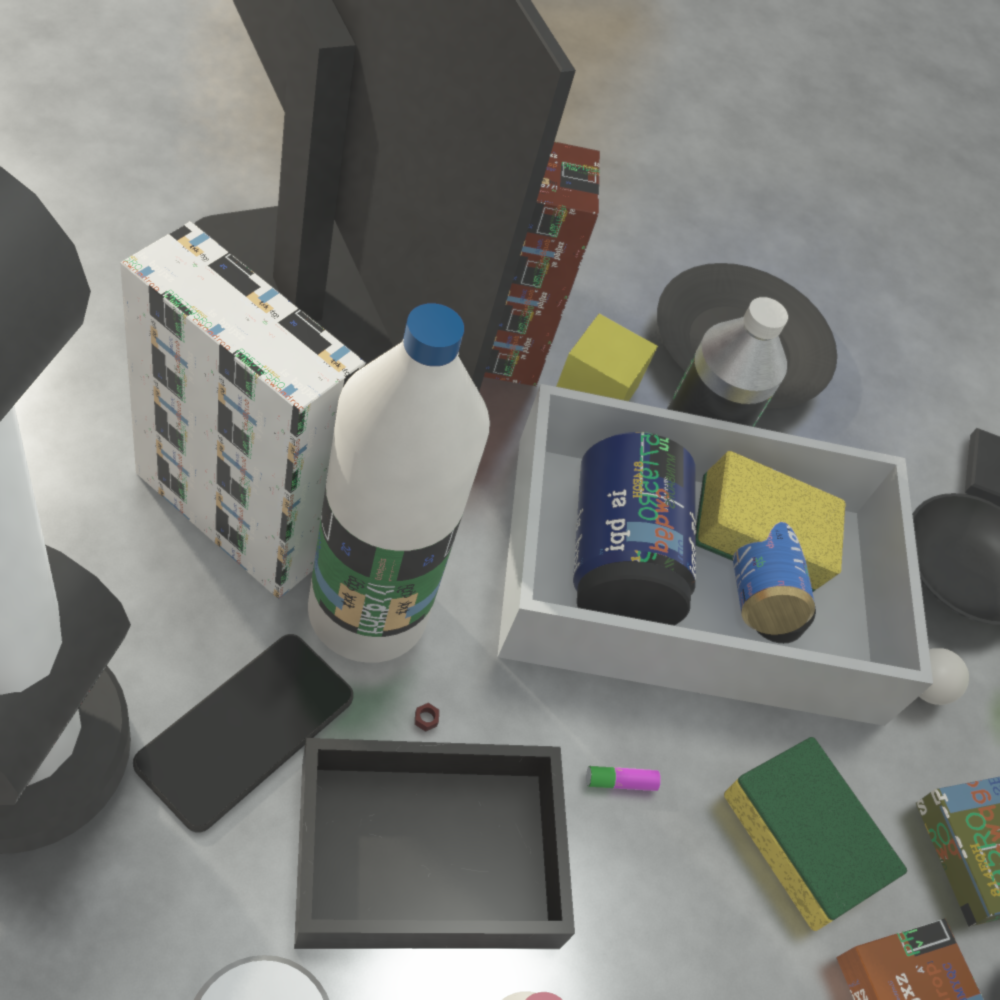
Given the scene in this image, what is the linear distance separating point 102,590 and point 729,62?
0.982 meters

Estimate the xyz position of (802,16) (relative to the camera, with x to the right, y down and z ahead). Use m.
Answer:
(0.356, -0.568, 1.437)

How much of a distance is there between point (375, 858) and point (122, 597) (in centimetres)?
25.5

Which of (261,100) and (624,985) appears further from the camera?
(261,100)

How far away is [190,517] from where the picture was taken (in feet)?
2.939

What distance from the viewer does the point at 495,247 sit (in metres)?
0.678

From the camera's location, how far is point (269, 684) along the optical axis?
83.4cm

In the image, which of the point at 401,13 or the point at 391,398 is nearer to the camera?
the point at 391,398

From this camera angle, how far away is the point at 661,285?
1.139 meters

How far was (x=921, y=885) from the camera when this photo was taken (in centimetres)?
85.9

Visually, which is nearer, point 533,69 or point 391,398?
point 533,69

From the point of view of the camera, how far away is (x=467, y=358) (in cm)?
75.2

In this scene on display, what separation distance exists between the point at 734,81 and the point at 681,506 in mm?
655

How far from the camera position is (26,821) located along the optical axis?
727 mm

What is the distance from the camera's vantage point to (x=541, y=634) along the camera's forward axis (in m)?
0.857

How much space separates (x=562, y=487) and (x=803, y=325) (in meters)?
0.310

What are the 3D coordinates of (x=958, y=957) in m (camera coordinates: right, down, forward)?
(0.301, 0.300, 0.803)
